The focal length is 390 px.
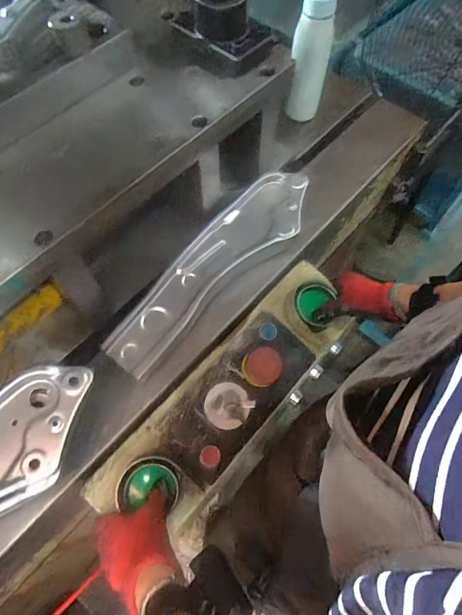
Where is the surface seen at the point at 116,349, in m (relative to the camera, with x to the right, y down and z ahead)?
(-0.163, 0.060, 0.562)

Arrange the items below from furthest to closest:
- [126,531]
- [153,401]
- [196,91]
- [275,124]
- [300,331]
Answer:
[275,124], [300,331], [153,401], [196,91], [126,531]

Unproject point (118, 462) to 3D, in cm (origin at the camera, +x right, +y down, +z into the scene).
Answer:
(-15.9, 21.9, 55.5)

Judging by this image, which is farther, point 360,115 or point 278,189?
point 360,115

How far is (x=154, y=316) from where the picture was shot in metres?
0.588

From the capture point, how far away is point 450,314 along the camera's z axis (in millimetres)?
273

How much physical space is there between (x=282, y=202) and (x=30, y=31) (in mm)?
415

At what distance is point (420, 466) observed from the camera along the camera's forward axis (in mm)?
211

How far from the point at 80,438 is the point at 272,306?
0.351 metres

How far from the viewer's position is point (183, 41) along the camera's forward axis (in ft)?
1.906

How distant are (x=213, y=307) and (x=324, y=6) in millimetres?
537

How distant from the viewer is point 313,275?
686mm

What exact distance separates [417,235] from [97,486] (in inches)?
76.13

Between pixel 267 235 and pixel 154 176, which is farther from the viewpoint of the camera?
pixel 267 235

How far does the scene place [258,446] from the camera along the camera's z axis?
0.588m

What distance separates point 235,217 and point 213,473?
15.74 inches

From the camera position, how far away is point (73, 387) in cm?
47.9

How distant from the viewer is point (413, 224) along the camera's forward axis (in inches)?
77.38

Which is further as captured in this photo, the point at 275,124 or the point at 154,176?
the point at 275,124

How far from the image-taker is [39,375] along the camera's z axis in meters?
0.476

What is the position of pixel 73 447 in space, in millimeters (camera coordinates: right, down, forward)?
(-217, 193, 542)

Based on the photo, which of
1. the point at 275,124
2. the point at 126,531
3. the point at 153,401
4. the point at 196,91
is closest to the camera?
the point at 126,531

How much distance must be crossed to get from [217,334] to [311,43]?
555 mm
